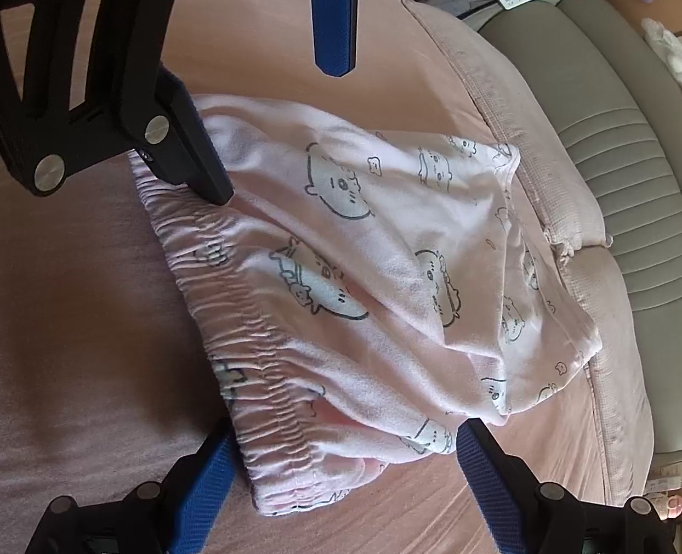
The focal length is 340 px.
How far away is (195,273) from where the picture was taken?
0.096 m

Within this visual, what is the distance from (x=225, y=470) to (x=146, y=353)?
0.150 feet

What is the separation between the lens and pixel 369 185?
0.155 meters

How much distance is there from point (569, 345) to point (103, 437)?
33.7 cm

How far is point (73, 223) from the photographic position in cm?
9.2

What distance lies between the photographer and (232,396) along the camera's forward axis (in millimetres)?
85

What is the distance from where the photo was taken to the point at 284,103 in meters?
0.135

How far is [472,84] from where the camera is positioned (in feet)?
1.783

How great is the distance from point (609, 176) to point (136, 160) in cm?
98.3

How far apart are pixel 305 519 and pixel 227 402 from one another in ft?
0.216

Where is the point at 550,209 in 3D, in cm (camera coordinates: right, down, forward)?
(34.7, -12.7, 48.3)

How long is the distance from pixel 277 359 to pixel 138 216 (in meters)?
0.076

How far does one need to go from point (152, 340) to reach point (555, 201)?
593mm

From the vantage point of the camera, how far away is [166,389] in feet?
0.317

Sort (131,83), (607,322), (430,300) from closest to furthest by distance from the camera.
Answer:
(131,83)
(430,300)
(607,322)

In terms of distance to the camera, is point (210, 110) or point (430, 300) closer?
point (210, 110)

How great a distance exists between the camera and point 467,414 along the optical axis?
0.152m

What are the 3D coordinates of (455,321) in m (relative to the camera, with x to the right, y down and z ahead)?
(0.058, 0.022, 0.164)

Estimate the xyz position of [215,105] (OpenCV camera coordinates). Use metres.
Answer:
(-0.049, -0.069, 0.114)

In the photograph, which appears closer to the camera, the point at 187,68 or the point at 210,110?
the point at 210,110

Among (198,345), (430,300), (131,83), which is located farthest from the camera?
(430,300)

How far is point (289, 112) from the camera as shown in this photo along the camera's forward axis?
0.444 feet

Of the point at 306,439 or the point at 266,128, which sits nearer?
the point at 306,439
